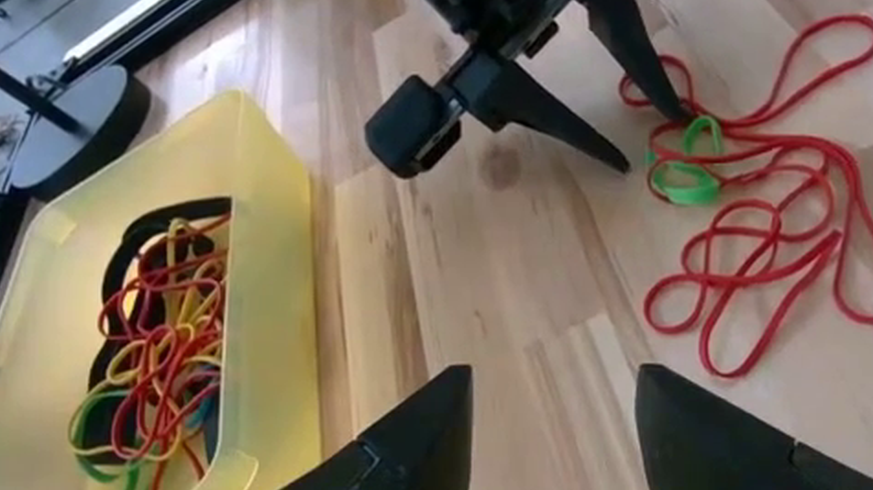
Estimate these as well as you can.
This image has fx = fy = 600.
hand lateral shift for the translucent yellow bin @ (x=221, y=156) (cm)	left by 19.9
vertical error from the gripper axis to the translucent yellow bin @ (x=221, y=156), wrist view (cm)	up by 0.8
